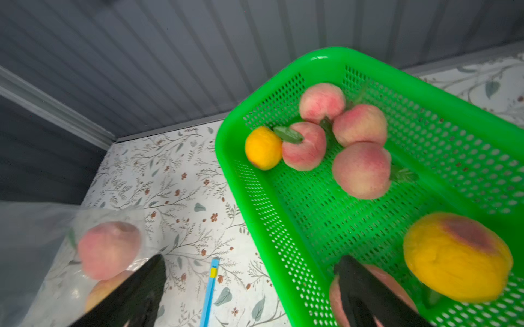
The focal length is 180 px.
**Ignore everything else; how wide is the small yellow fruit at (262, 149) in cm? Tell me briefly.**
6.6 centimetres

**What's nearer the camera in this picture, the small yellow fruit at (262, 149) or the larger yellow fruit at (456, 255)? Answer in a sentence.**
I'd say the larger yellow fruit.

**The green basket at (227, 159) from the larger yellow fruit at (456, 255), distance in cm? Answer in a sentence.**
The distance is about 26.8 centimetres.

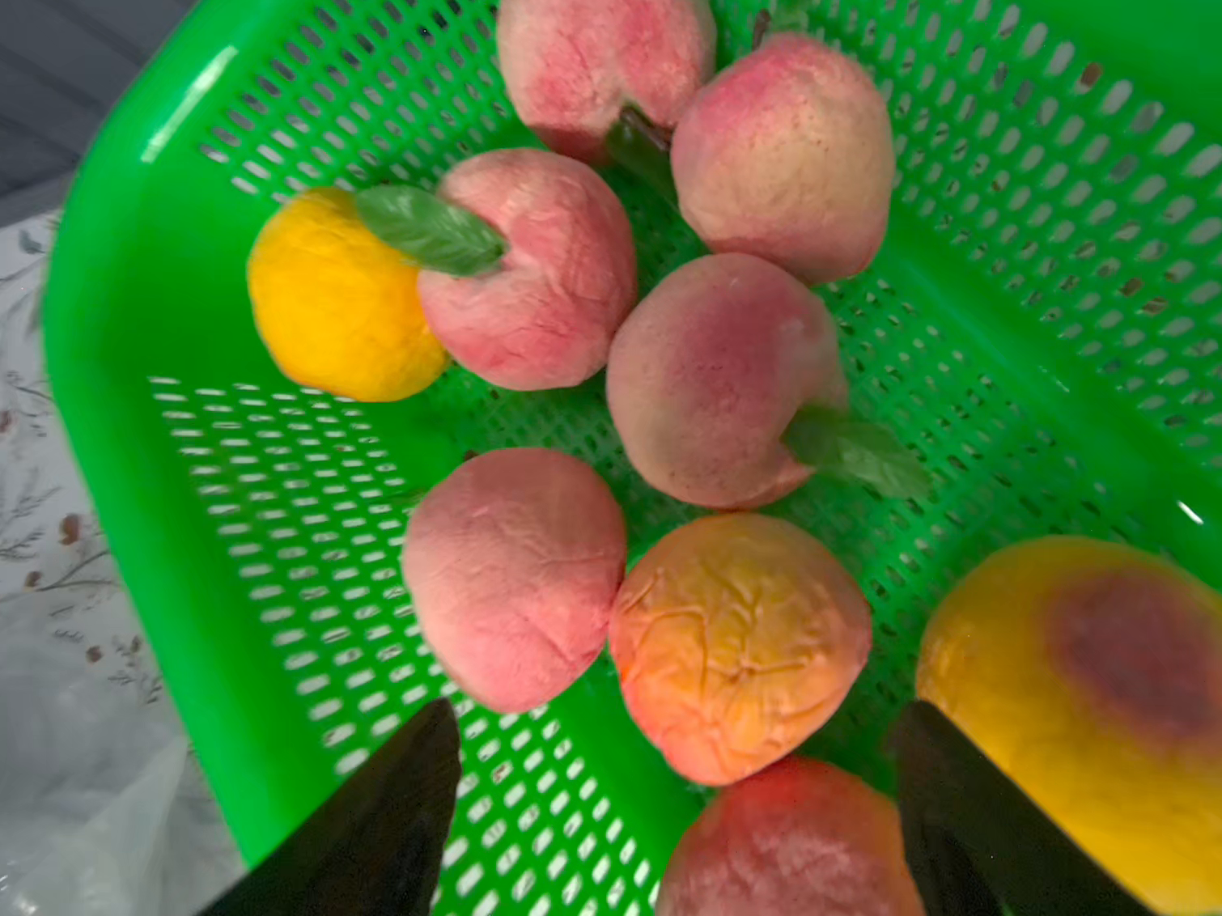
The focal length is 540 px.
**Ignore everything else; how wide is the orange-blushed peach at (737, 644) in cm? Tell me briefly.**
6.1 centimetres

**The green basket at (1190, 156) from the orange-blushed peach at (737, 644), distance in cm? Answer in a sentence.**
The distance is about 14.1 centimetres.

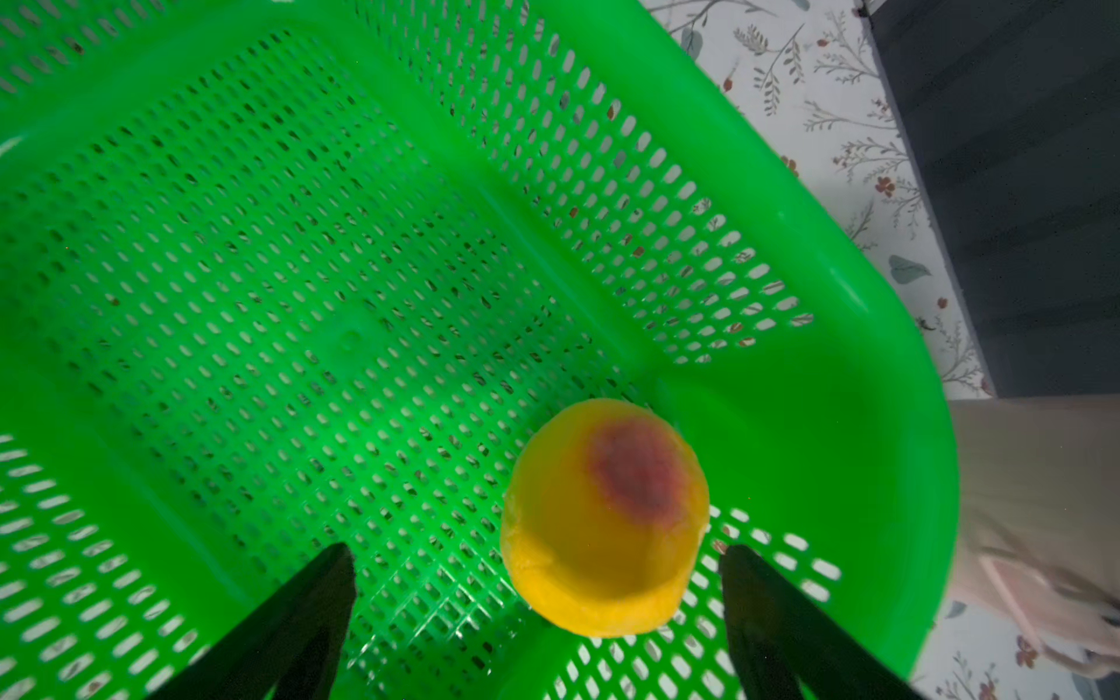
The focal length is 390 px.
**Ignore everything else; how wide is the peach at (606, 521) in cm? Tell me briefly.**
6.2 centimetres

